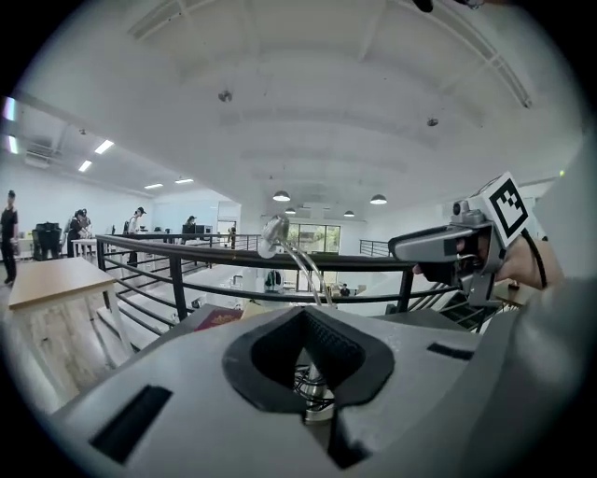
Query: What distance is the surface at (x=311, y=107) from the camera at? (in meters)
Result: 2.211
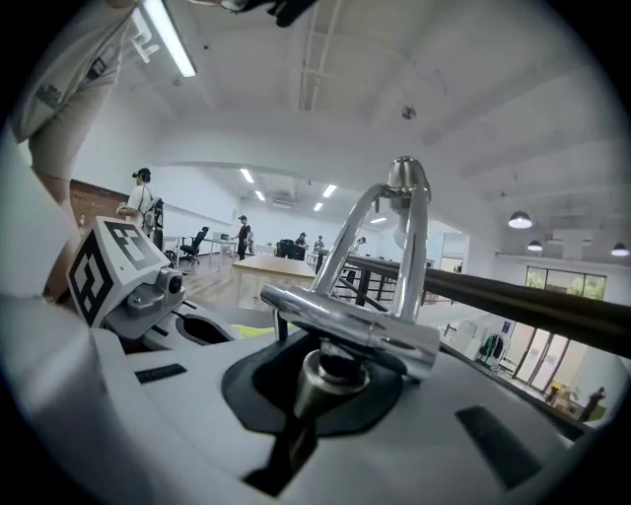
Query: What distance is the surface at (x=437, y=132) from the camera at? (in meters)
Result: 1.974
